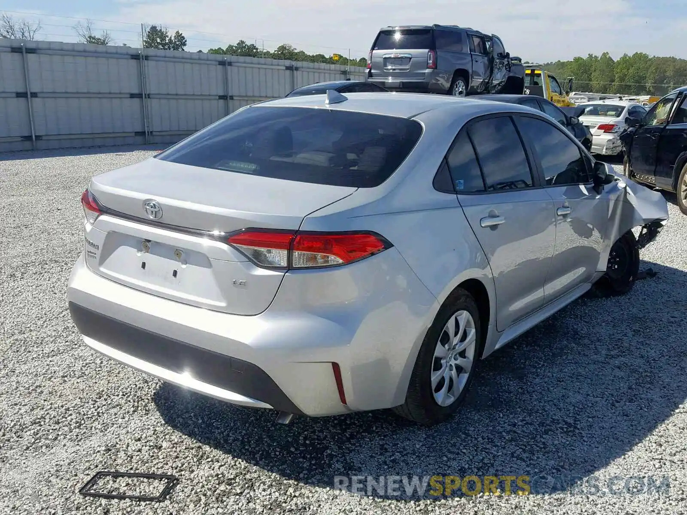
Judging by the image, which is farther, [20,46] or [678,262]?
[20,46]

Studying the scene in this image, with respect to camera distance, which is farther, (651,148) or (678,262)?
(651,148)

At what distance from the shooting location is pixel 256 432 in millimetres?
3162

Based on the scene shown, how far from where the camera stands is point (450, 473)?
288cm

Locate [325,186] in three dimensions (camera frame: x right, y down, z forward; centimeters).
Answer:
(-8, -31, 278)

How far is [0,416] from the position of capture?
10.7 ft

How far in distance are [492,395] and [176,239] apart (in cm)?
205

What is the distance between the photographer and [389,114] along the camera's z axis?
3377 mm

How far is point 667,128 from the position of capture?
31.5 ft

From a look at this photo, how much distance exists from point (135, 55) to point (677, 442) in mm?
17528

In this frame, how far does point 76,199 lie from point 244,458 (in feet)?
24.9

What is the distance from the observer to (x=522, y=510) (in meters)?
2.65

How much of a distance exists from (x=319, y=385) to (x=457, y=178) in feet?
4.37

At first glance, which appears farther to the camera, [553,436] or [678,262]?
[678,262]

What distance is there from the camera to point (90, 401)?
11.3ft

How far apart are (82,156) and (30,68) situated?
2781 millimetres

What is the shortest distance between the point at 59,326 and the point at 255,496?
2.50 m

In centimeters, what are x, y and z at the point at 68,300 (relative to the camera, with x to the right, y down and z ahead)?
(-135, 21, 311)

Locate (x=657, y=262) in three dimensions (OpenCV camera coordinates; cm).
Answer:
(332, 5, 666)

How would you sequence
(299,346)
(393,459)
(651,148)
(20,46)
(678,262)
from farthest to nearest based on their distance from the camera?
(20,46) → (651,148) → (678,262) → (393,459) → (299,346)

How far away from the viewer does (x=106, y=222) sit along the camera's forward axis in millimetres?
2918

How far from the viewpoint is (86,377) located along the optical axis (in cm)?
371

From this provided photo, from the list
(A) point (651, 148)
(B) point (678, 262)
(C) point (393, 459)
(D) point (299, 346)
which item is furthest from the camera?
(A) point (651, 148)
